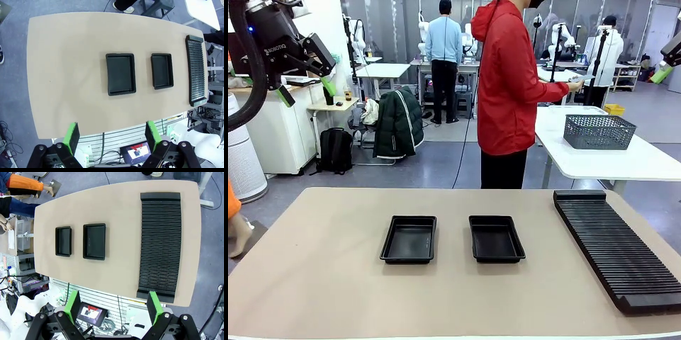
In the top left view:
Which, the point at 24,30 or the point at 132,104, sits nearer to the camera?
the point at 132,104

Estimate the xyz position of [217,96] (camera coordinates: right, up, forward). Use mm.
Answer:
(1894, -201, 1677)

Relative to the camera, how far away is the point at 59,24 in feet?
1.653

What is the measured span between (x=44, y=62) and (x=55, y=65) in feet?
0.183

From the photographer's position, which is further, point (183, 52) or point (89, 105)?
point (183, 52)

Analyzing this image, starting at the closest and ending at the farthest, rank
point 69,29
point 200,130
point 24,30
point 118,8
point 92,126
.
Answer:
point 69,29, point 92,126, point 24,30, point 118,8, point 200,130

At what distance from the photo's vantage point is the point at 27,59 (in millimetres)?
475

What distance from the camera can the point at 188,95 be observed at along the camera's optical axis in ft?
2.458

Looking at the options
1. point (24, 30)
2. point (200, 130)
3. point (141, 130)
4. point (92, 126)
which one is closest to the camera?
point (92, 126)

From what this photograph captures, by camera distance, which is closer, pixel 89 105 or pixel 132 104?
pixel 89 105

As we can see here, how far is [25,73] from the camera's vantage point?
122.1 centimetres

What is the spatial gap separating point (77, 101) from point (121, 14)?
0.487 metres

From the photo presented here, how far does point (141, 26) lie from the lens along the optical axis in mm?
616

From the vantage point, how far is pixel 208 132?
2.154 meters

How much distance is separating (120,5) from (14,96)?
170.6 centimetres

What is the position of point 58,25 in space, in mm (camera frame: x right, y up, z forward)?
(-247, 281, 503)

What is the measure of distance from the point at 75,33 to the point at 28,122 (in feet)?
4.371

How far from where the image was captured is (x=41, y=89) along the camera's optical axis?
50.5cm

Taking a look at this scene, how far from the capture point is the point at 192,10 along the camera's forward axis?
744mm

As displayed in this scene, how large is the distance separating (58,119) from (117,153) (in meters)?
0.490

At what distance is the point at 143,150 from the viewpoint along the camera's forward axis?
76.7 centimetres

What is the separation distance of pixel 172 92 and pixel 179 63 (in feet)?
0.616

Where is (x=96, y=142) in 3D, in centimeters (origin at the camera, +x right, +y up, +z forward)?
(-9.7, -36.2, 73.5)
